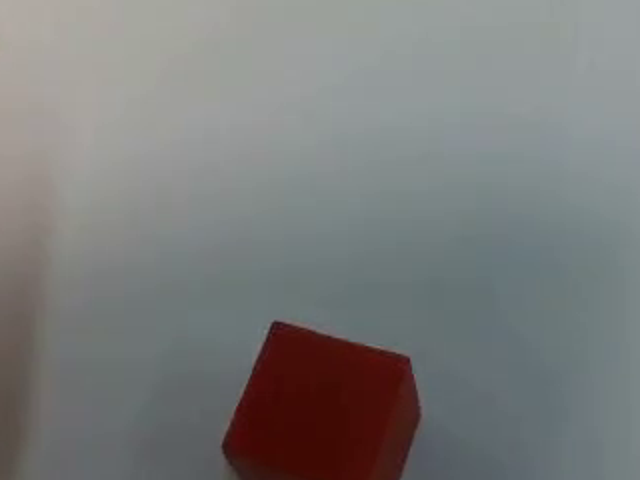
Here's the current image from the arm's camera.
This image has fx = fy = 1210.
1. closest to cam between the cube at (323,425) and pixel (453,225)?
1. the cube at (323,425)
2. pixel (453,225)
1
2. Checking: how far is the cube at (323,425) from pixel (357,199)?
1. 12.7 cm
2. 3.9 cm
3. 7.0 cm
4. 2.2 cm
1
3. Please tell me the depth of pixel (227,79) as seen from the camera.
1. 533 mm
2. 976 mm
1
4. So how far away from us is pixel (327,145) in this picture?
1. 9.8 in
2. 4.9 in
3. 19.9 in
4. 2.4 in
3
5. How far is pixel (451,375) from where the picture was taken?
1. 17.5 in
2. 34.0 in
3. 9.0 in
1
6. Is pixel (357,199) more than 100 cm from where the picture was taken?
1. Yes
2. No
2
